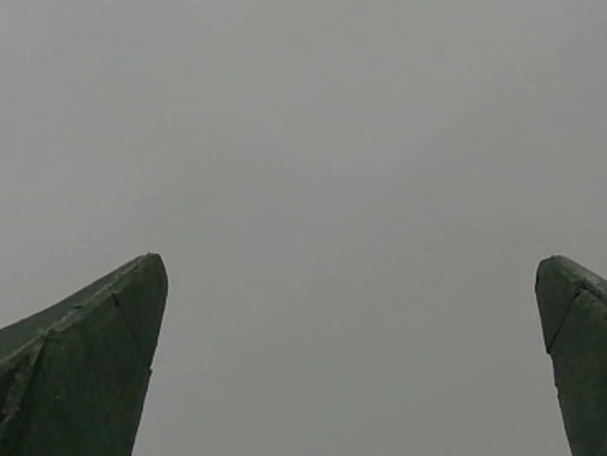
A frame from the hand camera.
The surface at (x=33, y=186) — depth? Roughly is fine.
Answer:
38 cm
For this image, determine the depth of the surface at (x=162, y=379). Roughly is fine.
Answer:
37 cm
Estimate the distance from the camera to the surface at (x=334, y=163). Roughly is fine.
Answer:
37 cm
